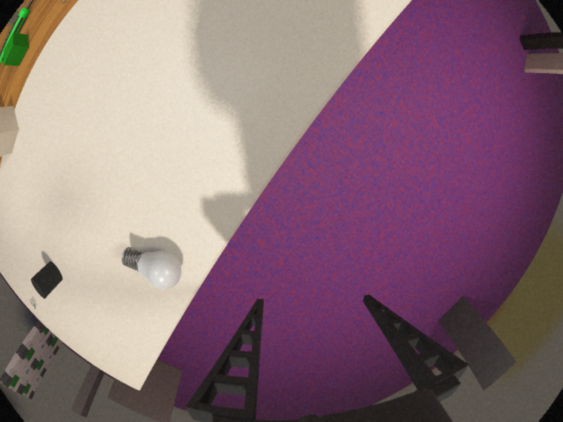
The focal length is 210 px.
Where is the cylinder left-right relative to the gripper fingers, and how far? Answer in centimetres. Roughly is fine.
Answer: left by 27
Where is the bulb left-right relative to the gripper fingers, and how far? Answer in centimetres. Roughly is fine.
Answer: left by 10
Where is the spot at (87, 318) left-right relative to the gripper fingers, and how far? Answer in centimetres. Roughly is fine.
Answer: left by 28
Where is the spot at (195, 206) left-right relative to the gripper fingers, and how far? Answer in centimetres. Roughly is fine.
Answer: left by 7
